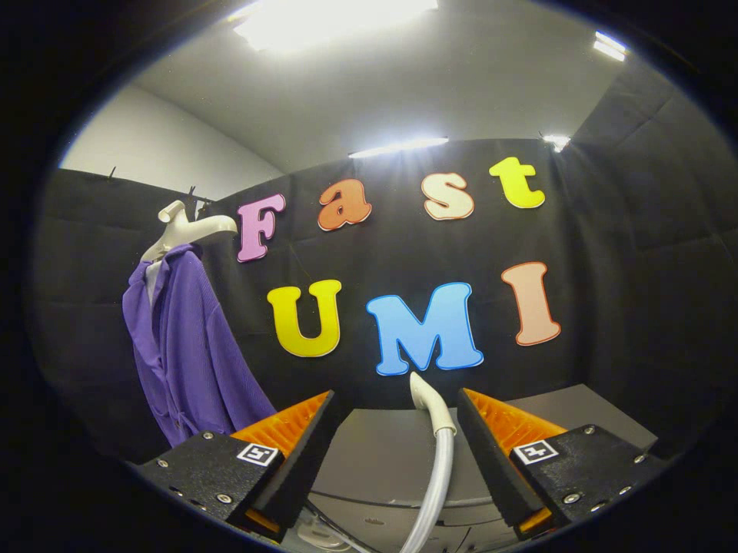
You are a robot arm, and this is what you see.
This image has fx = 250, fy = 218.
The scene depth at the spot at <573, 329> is 0.546 meters.
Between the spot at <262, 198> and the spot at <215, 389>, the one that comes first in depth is the spot at <215, 389>.
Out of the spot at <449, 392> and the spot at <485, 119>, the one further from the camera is the spot at <485, 119>.
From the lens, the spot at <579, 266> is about 0.555 meters away.
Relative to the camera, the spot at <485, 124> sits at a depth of 2.158 meters.
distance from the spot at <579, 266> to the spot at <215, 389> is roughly 0.935 meters
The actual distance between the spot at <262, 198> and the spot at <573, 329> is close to 1.384 meters.
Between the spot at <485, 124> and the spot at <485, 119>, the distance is 0.107 meters.
